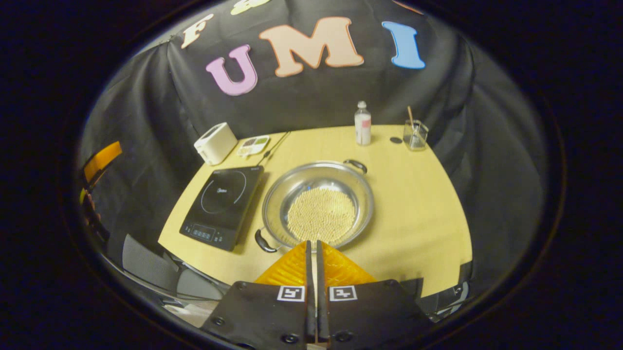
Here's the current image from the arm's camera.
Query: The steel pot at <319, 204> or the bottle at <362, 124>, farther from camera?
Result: The bottle.
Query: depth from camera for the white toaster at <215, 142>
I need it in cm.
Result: 67.1 centimeters.
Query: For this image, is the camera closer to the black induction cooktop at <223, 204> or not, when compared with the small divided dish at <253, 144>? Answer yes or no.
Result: Yes.
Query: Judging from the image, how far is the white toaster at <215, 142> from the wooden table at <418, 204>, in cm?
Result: 90.4 centimeters.
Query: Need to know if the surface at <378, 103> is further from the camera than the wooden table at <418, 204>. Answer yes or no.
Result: Yes.
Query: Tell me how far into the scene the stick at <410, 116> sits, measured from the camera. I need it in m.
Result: 0.502 meters.
